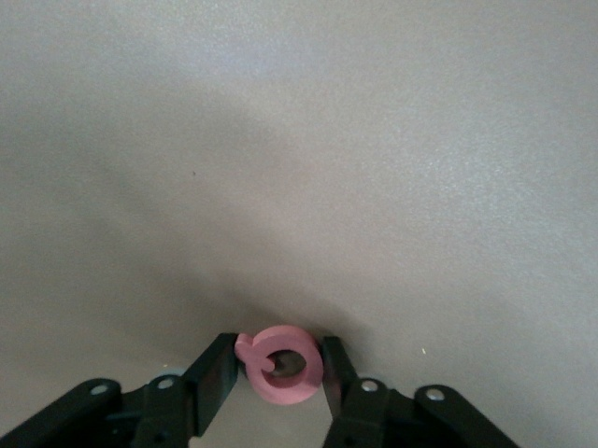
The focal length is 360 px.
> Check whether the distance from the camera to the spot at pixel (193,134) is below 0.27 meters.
yes
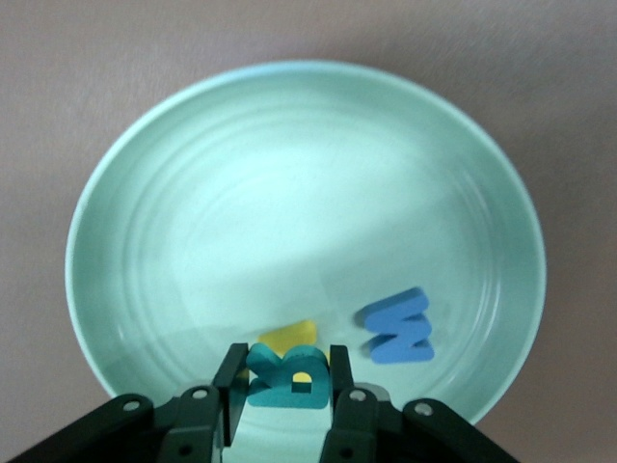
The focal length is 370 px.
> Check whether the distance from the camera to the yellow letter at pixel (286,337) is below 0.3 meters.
yes
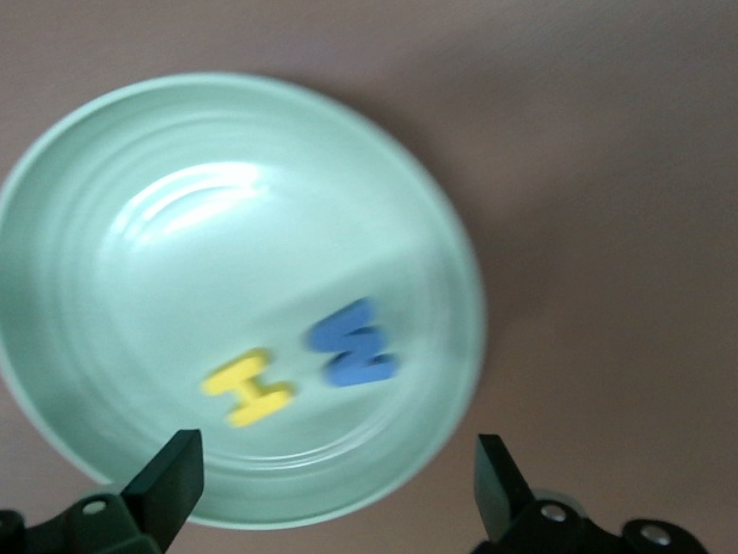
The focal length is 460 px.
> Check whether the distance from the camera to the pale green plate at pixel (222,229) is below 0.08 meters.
no
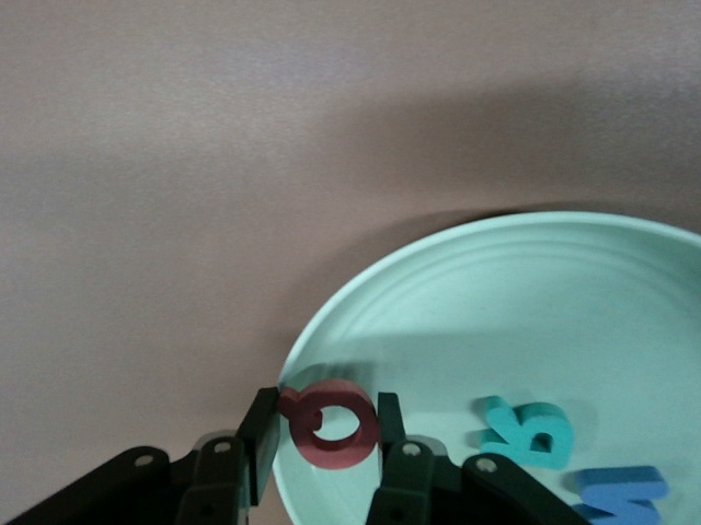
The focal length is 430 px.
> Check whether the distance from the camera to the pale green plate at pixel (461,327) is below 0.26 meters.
yes
